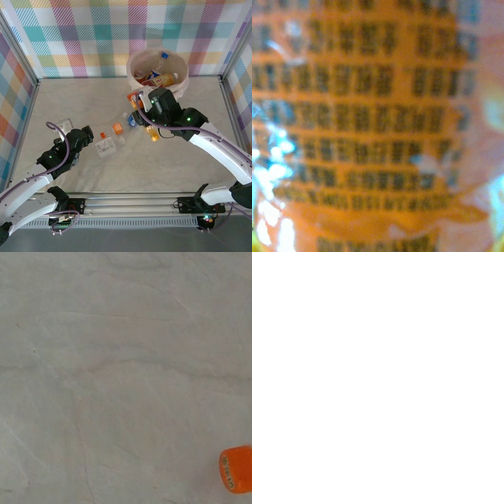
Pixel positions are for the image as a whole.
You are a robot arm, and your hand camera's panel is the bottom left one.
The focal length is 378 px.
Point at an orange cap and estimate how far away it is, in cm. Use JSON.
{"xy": [242, 469], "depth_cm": 25.0}
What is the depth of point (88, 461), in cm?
26.9
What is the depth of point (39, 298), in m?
0.334
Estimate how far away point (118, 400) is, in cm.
29.9
